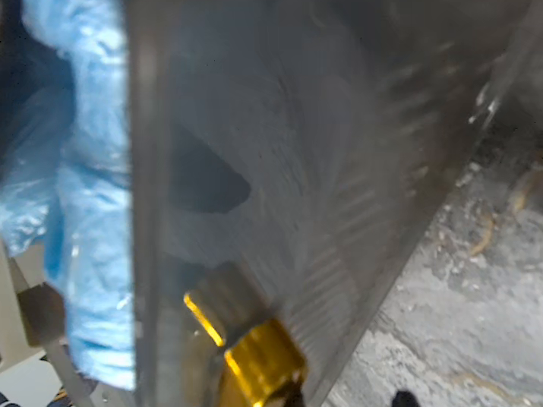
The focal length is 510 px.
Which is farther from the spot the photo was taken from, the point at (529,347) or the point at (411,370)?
the point at (411,370)
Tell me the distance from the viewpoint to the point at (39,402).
674 mm
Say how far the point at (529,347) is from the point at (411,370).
46 mm
